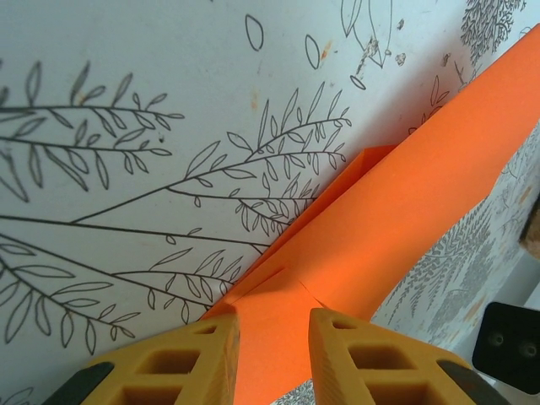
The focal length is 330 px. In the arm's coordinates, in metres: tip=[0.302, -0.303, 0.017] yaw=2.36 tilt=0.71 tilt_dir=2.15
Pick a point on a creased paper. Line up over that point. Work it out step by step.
Creased paper: pixel (405, 186)
Spot straight below the gripper: (259, 312)
Offset right in the picture ~ 0.059 m
Offset up in the picture ~ 0.022 m
Picture right, in the arm's axes = (cos(yaw), sin(yaw)) = (cos(2.36), sin(2.36)) = (-0.710, 0.704)
Picture up, in the arm's axes = (-sin(yaw), cos(yaw)) = (-0.704, -0.710)
Move = offset right * picture right + offset up * picture up = 0.059 * (-0.710, 0.704) + 0.022 * (-0.704, -0.710) = (-0.057, 0.026) m
New position = tip + move = (0.302, -0.303) + (-0.057, 0.026) = (0.245, -0.277) m
Length of the move = sqrt((-0.057)**2 + 0.026**2) = 0.063 m
Lined up before moving (within 0.02 m)? 0.063 >= 0.02, so no
